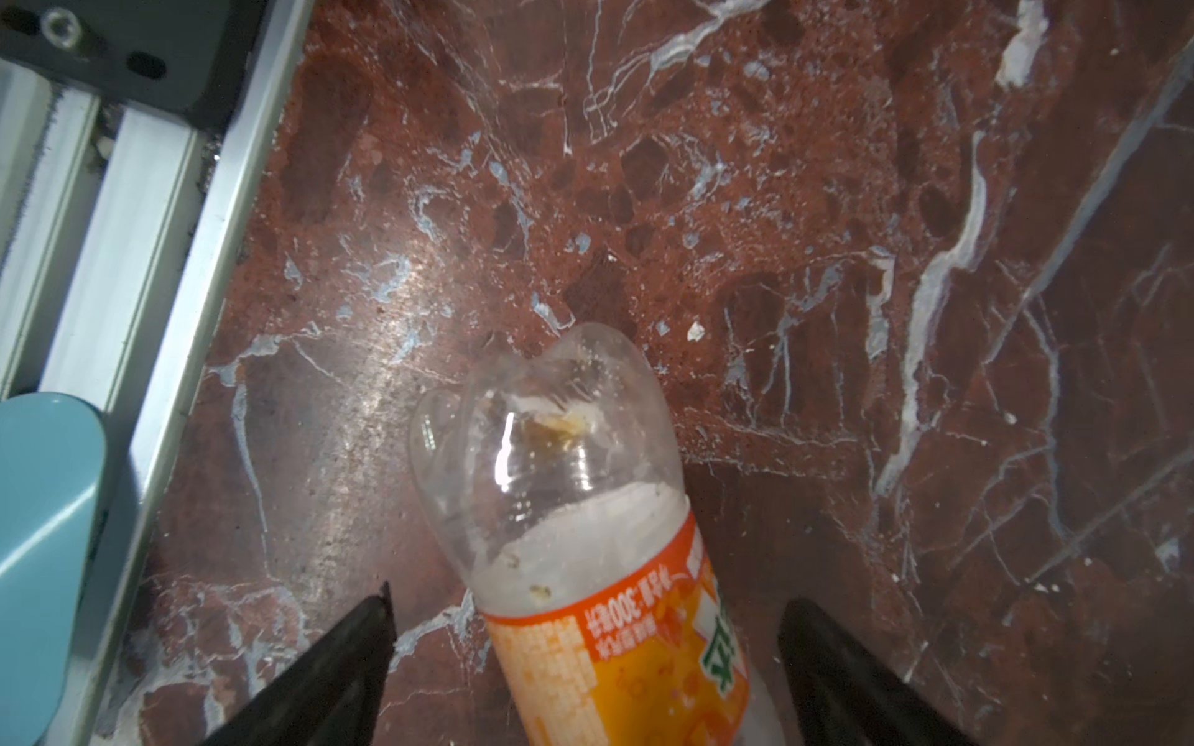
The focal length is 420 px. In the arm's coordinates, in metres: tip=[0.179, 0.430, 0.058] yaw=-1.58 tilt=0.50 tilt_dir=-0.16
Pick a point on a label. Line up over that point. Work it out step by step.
Label: pixel (627, 666)
Going straight down, the gripper lands at: (576, 616)
Gap right in the picture: about 0.009 m
Gap up in the picture: about -0.003 m
Picture right, in the arm's axes = (cos(yaw), sin(yaw)) = (cos(-1.58), sin(-1.58)) = (-0.009, -1.000)
Picture up, in the arm's axes = (-sin(yaw), cos(yaw)) = (1.000, -0.009)
Move = gap right * picture right + gap up * picture up = 0.009 * (-0.009, -1.000) + (-0.003) * (1.000, -0.009) = (-0.003, -0.009) m
Goal = tip + move = (0.179, 0.430) + (-0.003, -0.009) = (0.176, 0.421) m
Length of the move = sqrt((-0.003)^2 + (-0.009)^2) = 0.009 m
Lined up to begin with (within 0.02 m)? 0.009 < 0.02, so yes
